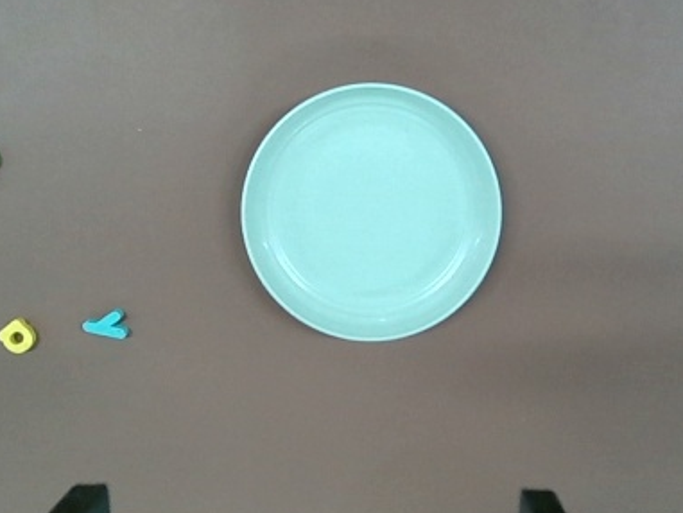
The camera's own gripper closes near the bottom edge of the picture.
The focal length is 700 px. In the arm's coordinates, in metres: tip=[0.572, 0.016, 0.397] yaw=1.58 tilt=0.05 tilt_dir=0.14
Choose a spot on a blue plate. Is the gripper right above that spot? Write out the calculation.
Blue plate: at (371, 194)
Spot straight below the gripper: (344, 244)
Gap right in the image ≈ 0.022 m
Gap up in the image ≈ 0.039 m
Image right, in the arm's axes = (cos(yaw), sin(yaw)) = (cos(1.58), sin(1.58)) = (-0.009, 1.000)
Image up, in the arm's axes = (-sin(yaw), cos(yaw)) = (-1.000, -0.009)
Move = gap right · image right + gap up · image up = 0.022 · (-0.009, 1.000) + 0.039 · (-1.000, -0.009) = (-0.039, 0.022) m
Goal = tip + move = (0.572, 0.016) + (-0.039, 0.022) = (0.533, 0.038) m
Distance to move = √((-0.039)² + 0.022²) = 0.045 m
Lined up (within 0.02 m)? 0.045 ≥ 0.02, so no
